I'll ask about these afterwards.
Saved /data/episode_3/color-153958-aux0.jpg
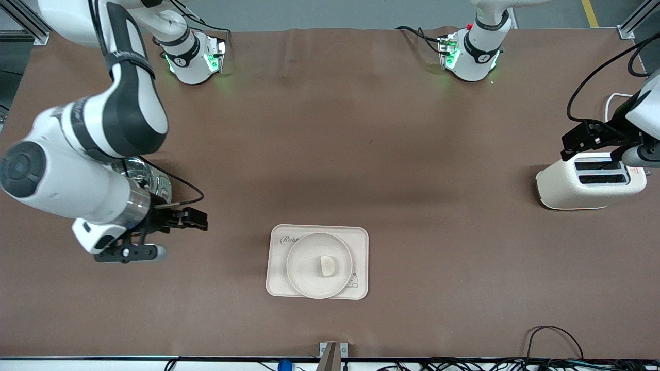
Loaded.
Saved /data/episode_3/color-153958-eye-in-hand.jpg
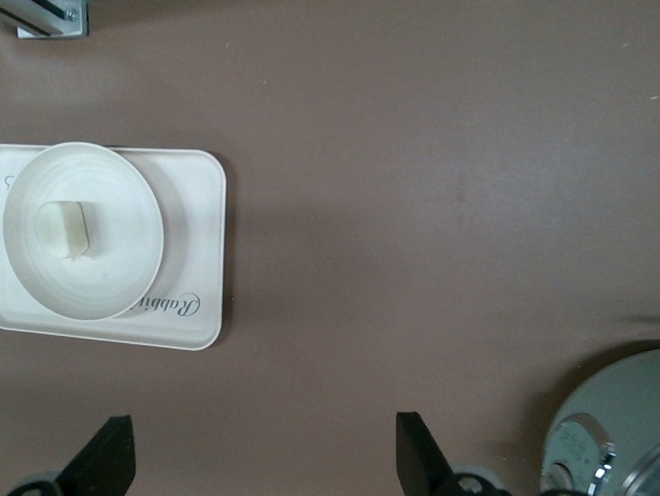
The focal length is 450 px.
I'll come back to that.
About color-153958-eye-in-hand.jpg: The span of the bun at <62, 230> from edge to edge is 58 mm.
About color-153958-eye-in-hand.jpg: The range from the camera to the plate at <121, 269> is 512 mm.
